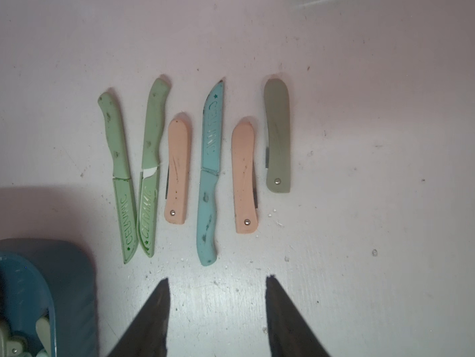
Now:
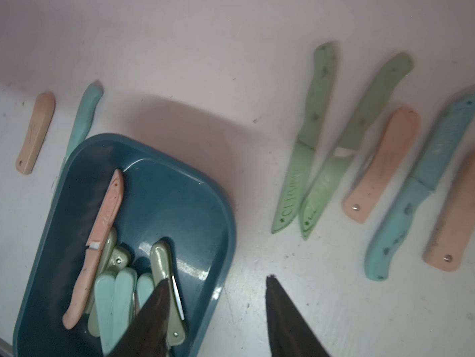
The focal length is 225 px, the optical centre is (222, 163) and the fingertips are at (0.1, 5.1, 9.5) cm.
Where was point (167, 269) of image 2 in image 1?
[53, 337]
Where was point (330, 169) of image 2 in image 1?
[145, 190]
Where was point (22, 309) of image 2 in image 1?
out of view
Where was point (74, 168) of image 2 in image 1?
out of view
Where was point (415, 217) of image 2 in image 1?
[218, 200]
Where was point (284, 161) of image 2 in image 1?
[113, 198]
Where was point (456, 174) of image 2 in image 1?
[231, 153]
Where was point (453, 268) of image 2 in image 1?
[254, 228]
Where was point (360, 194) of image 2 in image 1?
[171, 201]
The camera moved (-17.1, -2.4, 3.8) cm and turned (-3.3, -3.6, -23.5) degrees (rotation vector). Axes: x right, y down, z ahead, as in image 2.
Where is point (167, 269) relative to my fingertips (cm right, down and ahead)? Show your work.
Same point in image 1: (53, 337)
Lens distortion: small
Without the rotation = (53, 337) rotated by (3.3, 3.6, 23.5) degrees = (31, 238)
Shift in x = 31 - 167 = -136 px
Pixels from centre = 31 - 222 = -191 px
Depth = (focal length · move right - pixels from centre · move ahead) / shift = (225 · (-17.1) - (-191) · 3.8) / (-136) = (-3847.5 - (-725.8)) / (-136) = -3121.7 / (-136) = 23.0 cm
Right of the camera ≈ -5.5 cm
Down from the camera ≈ 10.0 cm
Offset = (right, down, depth) - fingertips = (-5.5, 10.0, 23.0) - (0.1, 5.1, 9.5) = (-5.6, 4.9, 13.5) cm
Between the fingers? no
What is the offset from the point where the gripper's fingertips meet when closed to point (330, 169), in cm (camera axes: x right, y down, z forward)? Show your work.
Same point in image 1: (145, 190)
Lens distortion: small
Without the rotation = (145, 190) rotated by (3.3, 3.6, 23.5) degrees = (159, 148)
Shift in x = 159 - 330 = -171 px
Pixels from centre = 159 - 222 = -63 px
Depth = (focal length · move right - pixels from centre · move ahead) / shift = (225 · (-17.1) - (-63) · 3.8) / (-171) = (-3847.5 - (-239.4)) / (-171) = -3608.1 / (-171) = 21.1 cm
Right of the camera = (x - centre x) · depth / focal length = (330 - 222) · 21.1 / 225 = 10.1 cm
Down from the camera = (y - centre y) · depth / focal length = (169 - 163) · 21.1 / 225 = 0.6 cm
Offset = (right, down, depth) - fingertips = (10.1, 0.6, 21.1) - (0.1, 5.1, 9.5) = (10.0, -4.5, 11.6) cm
Between the fingers? no
